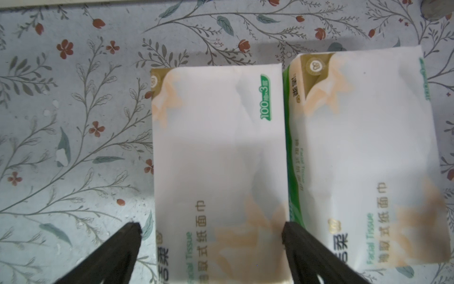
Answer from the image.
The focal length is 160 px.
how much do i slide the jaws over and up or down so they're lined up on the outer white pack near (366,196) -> right by 86 millimetres / up by 20 millimetres
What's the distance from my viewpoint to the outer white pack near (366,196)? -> 90 millimetres
